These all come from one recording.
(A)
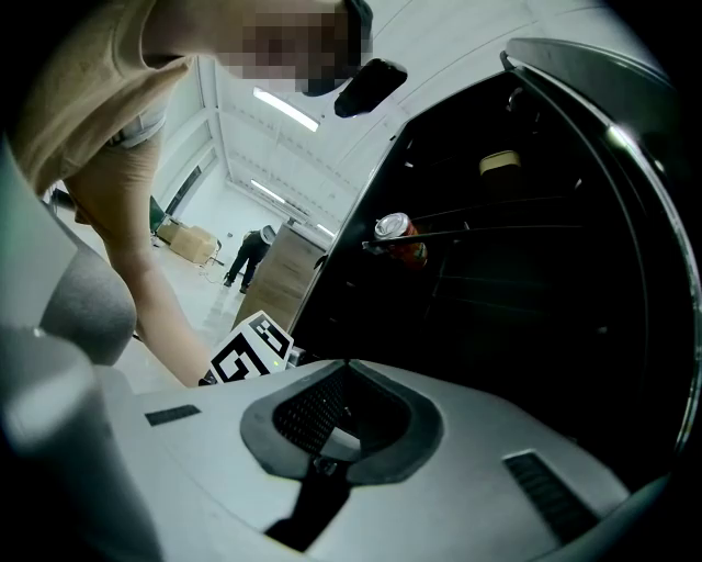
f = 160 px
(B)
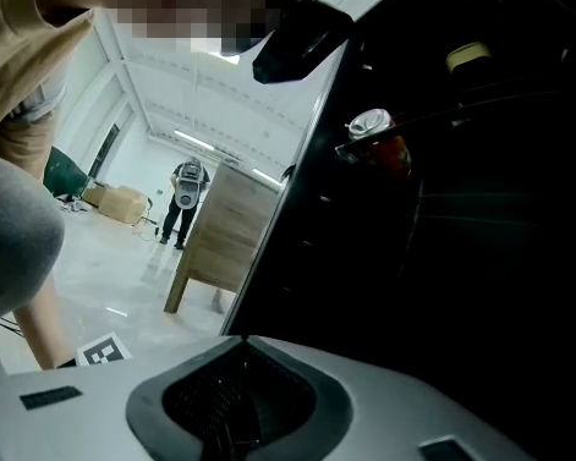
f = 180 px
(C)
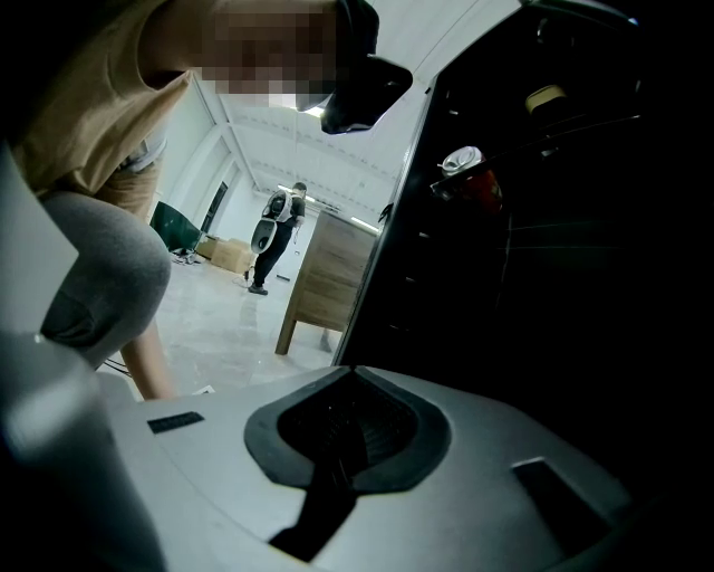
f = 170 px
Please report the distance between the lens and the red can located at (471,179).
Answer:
0.19 m
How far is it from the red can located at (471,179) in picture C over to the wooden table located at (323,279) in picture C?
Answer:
0.73 m
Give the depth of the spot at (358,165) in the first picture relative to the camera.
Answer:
3.01 m
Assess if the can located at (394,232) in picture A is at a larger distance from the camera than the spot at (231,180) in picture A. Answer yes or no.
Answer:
No
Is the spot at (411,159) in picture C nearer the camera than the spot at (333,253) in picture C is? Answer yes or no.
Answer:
Yes
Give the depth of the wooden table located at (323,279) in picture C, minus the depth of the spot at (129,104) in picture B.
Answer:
-2.38 m
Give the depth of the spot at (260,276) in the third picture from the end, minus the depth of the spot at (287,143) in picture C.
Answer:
-2.26 m
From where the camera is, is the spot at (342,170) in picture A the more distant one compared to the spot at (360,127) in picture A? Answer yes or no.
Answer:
Yes
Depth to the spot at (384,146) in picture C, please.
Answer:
2.67 m
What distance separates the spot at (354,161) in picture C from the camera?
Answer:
3.27 m
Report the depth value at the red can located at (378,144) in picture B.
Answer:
0.24 m
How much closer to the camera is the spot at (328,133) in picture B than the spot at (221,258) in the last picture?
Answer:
2.70 m
